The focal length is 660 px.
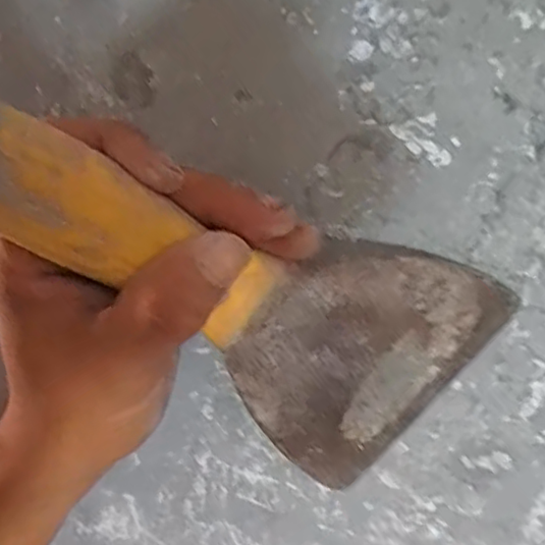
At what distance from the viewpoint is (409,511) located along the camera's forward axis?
241 mm

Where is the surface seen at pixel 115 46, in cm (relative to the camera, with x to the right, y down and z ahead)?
(-5.7, -8.2, 24.1)

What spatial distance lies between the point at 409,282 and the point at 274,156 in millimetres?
66

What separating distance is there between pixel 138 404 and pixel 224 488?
8.1 cm

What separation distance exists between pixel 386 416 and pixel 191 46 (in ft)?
0.480

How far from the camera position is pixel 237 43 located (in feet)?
0.755

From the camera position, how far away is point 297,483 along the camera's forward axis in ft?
0.822

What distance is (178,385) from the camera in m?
0.258

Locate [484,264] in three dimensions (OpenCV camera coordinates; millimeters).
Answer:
(69, -3, 220)

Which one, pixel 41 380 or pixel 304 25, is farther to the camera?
pixel 304 25

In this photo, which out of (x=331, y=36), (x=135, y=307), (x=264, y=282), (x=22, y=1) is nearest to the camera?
(x=135, y=307)

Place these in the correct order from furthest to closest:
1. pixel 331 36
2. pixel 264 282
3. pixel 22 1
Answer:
pixel 22 1 → pixel 331 36 → pixel 264 282

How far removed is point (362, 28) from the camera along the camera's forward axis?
218mm

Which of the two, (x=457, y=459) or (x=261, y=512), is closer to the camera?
(x=457, y=459)

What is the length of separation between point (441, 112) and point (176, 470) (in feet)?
0.551

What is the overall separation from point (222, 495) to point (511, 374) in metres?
0.120

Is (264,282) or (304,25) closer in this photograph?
(264,282)

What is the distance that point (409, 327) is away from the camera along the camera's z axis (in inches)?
8.50

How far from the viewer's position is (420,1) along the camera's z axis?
0.212m

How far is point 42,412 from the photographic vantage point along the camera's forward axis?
0.652 ft

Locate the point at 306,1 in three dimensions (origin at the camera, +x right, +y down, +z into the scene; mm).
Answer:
(11, -88, 221)

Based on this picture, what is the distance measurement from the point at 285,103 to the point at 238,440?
4.97 inches

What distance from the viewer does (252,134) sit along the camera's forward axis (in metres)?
0.235
